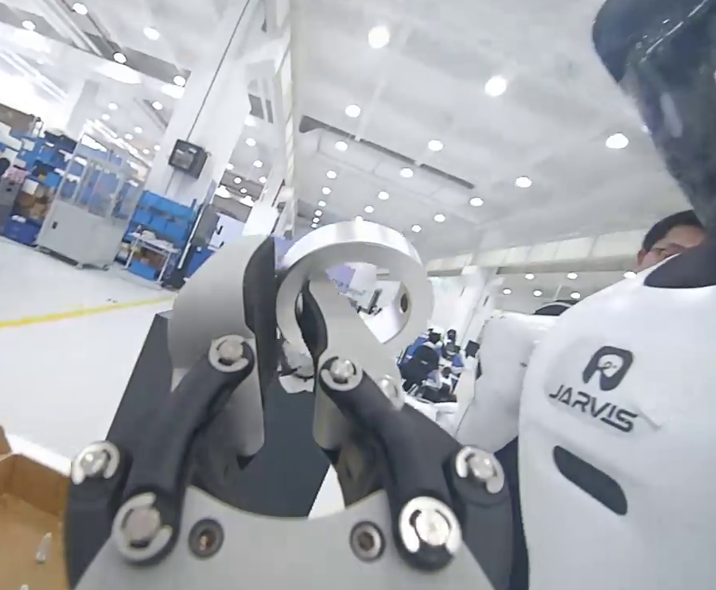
Could you estimate how far point (158,274) is from the camera, in feet?
20.8
If I'm looking through this camera, how far away is point (201,290), in feet?
0.3
Between point (475,122) and point (457,309), what's closest to the camera?
point (475,122)
Need to know the nearer one: point (500,288) or point (1,567).
point (1,567)
From where this photo was taken, how far away is point (238,168), in feet?
24.6
